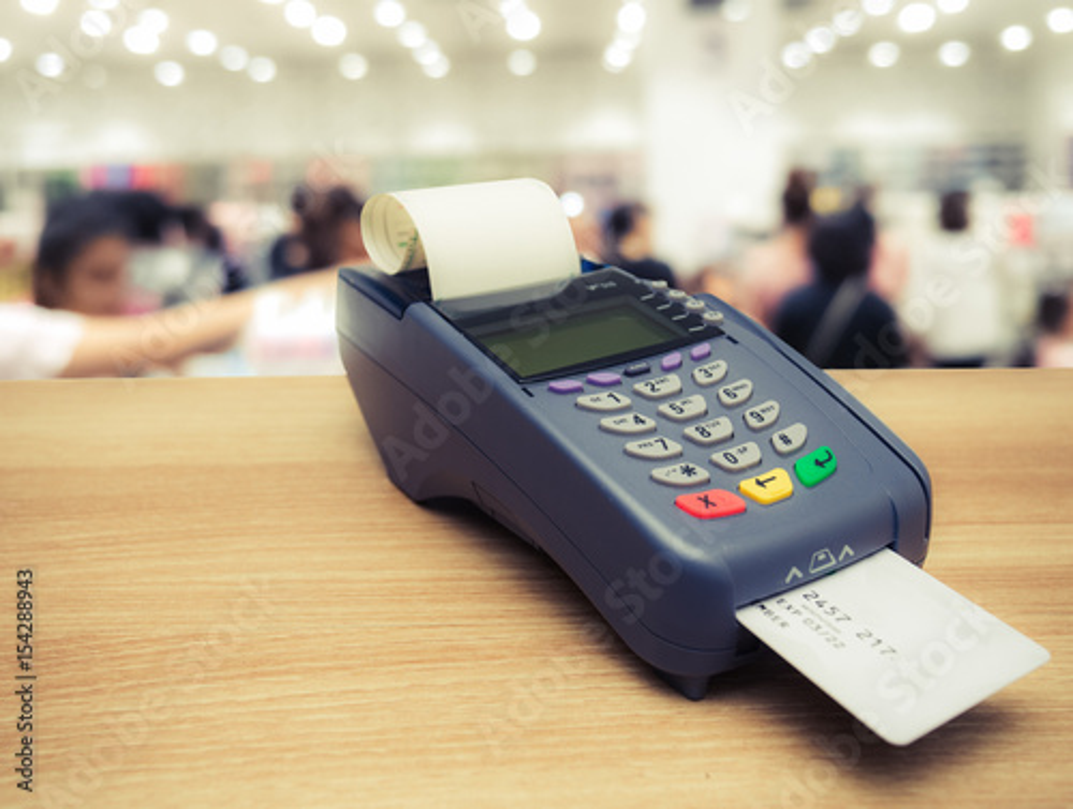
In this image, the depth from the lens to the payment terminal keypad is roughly 35.9 centimeters.
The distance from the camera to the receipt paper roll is 41.3 centimeters.
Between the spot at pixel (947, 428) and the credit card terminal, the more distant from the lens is the spot at pixel (947, 428).
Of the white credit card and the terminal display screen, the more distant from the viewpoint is the terminal display screen.
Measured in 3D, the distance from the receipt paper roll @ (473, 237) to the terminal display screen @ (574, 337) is 4.5 centimeters.
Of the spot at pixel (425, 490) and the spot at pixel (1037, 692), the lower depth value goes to the spot at pixel (1037, 692).
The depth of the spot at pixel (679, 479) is 34.1 centimeters.
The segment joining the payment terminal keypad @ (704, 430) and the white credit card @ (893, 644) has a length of 6.9 centimeters.
